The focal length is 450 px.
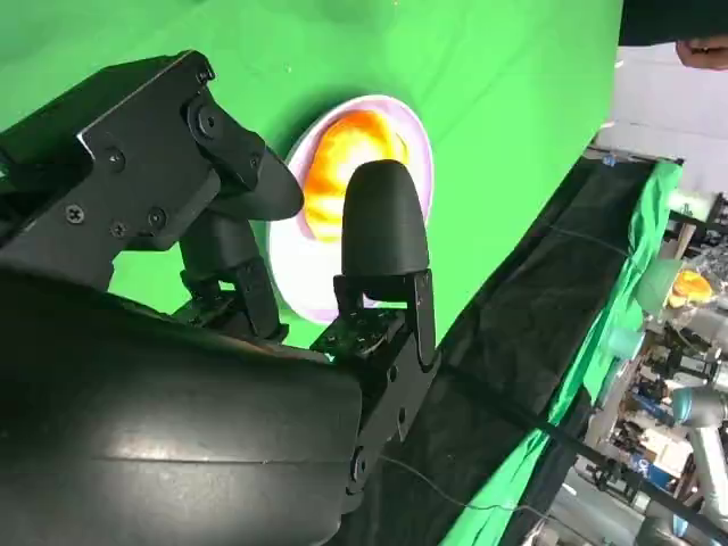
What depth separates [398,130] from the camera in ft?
1.267

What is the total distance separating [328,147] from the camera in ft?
1.064

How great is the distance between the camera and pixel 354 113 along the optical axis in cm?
33.6

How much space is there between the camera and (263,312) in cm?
14.9

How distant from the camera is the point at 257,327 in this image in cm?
14.6

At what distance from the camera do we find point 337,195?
0.334m

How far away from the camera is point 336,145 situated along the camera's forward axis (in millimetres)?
325
